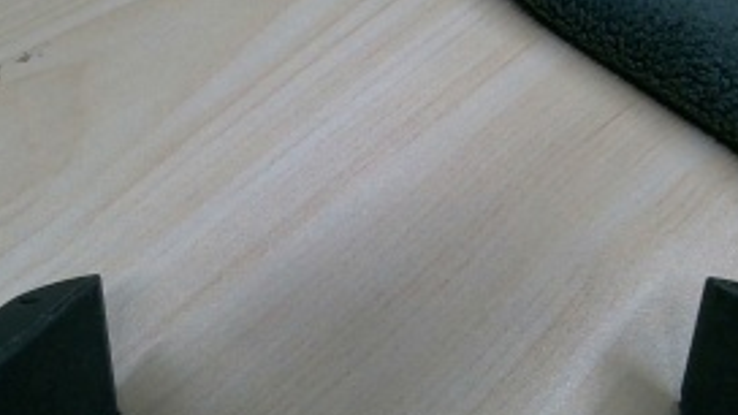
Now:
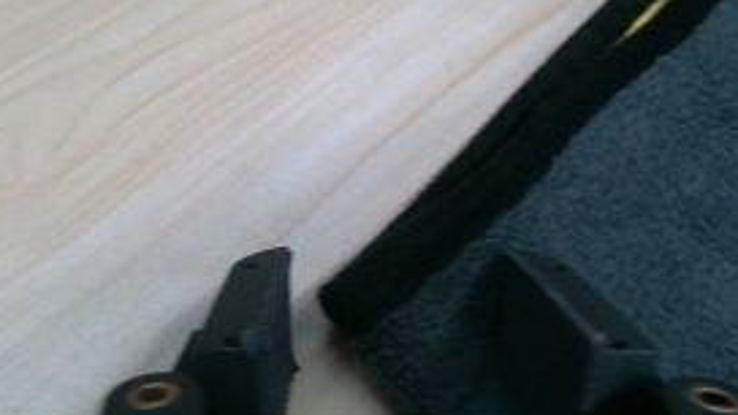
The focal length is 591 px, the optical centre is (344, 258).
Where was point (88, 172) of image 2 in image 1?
out of view
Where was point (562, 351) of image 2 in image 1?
on the gripper
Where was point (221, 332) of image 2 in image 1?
on the gripper
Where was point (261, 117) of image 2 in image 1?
out of view
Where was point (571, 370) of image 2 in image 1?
on the gripper
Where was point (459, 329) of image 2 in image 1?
out of view
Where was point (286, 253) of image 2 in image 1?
on the gripper
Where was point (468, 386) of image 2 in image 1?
out of view
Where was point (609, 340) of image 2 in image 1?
on the gripper
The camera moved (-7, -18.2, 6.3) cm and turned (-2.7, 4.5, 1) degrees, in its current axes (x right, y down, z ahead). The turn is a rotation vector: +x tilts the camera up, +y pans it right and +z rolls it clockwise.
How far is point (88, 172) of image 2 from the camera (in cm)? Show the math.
Match in image 1: out of view, so can't triangulate
Depth ~ 12.7 cm
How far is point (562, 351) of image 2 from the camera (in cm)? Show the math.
Match in image 1: it moves with the camera, so can't triangulate
Depth ~ 7.5 cm
